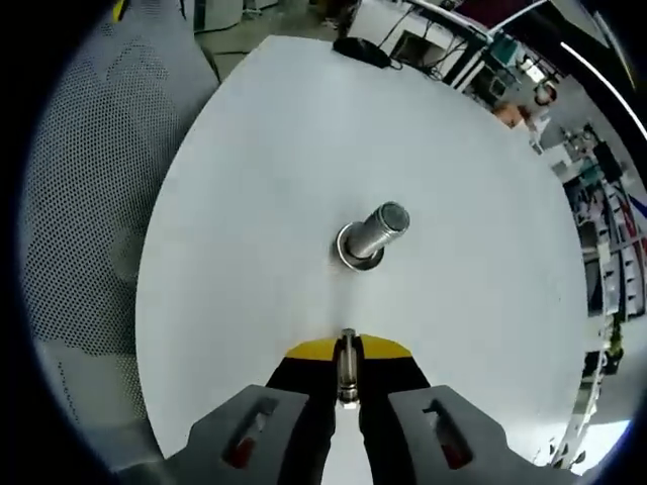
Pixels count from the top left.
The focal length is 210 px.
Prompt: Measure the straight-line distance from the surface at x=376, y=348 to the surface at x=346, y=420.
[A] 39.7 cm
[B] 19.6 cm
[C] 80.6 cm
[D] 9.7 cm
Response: D

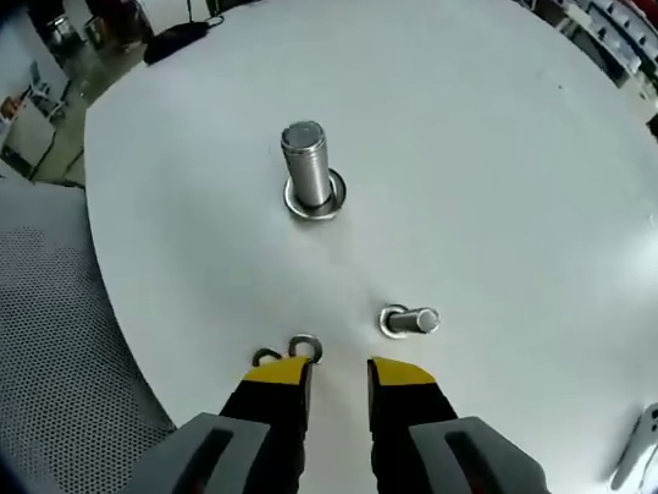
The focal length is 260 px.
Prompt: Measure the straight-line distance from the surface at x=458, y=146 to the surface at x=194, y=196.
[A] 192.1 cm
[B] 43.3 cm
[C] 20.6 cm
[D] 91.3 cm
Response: C

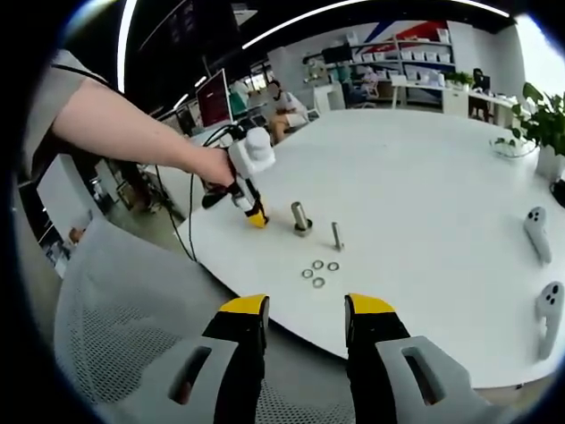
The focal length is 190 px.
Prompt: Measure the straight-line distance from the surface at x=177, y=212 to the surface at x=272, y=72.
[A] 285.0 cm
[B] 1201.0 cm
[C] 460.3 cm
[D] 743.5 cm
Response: C

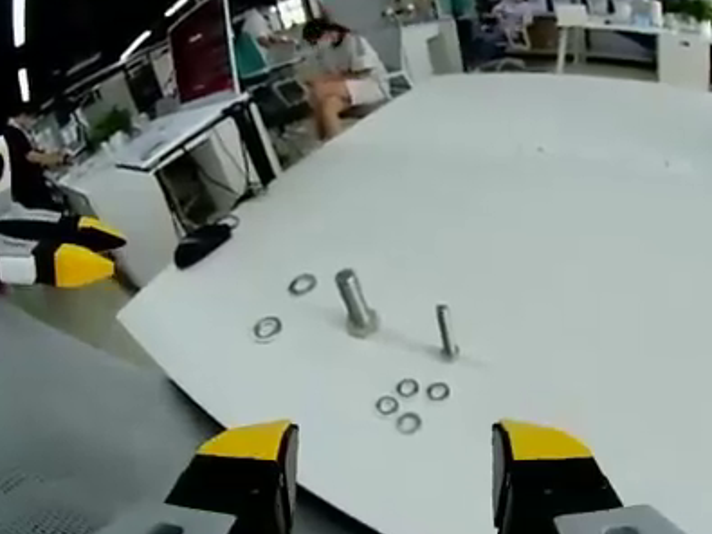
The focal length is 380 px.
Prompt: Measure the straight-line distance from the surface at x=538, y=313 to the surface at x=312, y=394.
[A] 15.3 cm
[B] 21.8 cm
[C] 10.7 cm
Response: B

